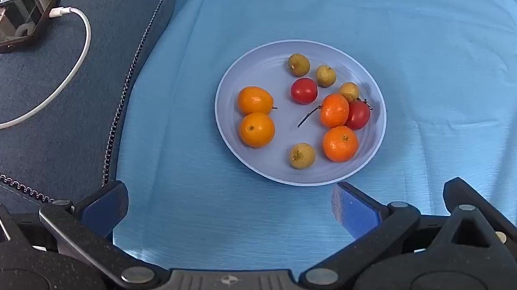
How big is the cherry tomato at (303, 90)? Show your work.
Real size ~ 3.1 cm
Edges: (290, 90), (317, 90)
Size in the image = 317 - 290 = 27 px
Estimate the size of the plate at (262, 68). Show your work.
Real size ~ 19.2 cm
Edges: (216, 92), (384, 133)
Size in the image = sqrt((384 - 216)**2 + (133 - 92)**2) = 173 px
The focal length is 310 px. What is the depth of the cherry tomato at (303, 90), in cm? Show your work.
Depth = focal length * real size / size in the image = 310 * 3.1 / 27 = 35.6 cm
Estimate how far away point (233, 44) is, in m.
0.420
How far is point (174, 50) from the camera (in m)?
0.405
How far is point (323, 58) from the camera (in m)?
0.380
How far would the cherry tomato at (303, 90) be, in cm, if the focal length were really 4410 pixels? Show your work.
Depth = focal length * real size / size in the image = 4410 * 3.1 / 27 = 506.3 cm
